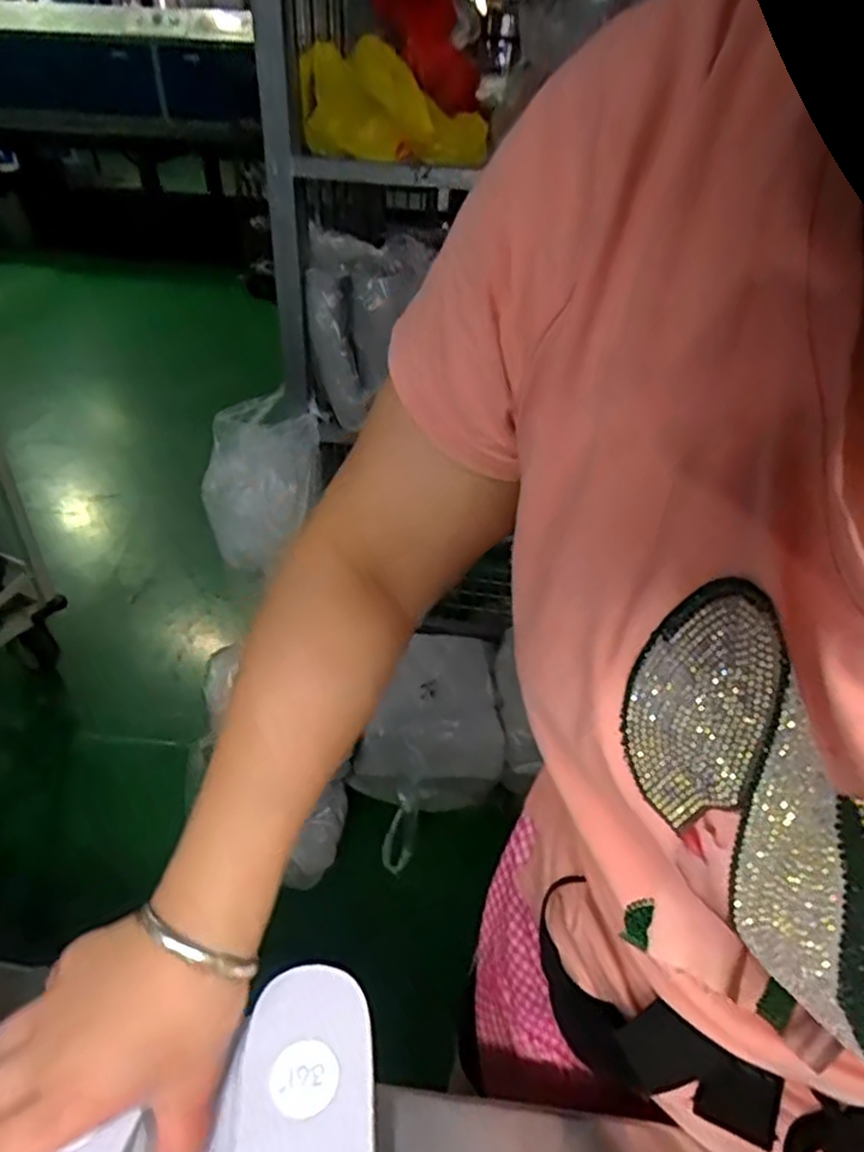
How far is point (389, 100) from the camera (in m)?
0.950
